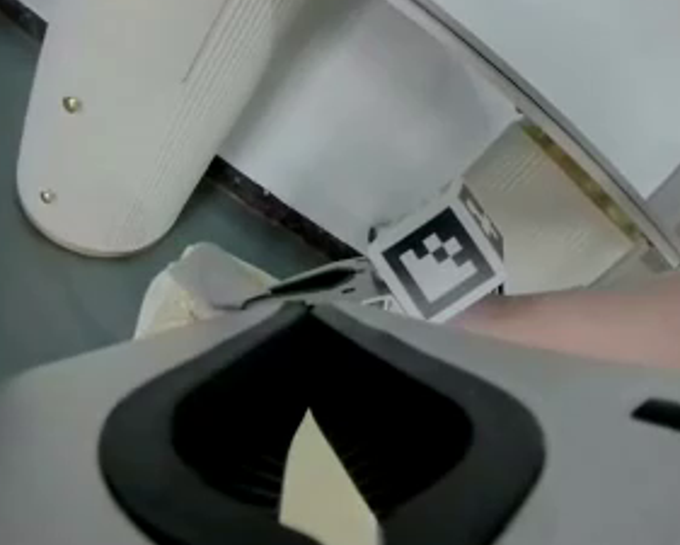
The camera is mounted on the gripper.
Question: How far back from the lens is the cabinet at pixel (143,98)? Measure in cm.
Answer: 42.6 cm

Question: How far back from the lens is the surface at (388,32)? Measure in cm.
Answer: 72.9 cm

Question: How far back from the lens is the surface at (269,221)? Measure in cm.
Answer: 113.1 cm

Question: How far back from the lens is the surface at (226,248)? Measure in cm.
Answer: 97.5 cm

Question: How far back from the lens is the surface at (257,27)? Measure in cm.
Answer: 40.0 cm

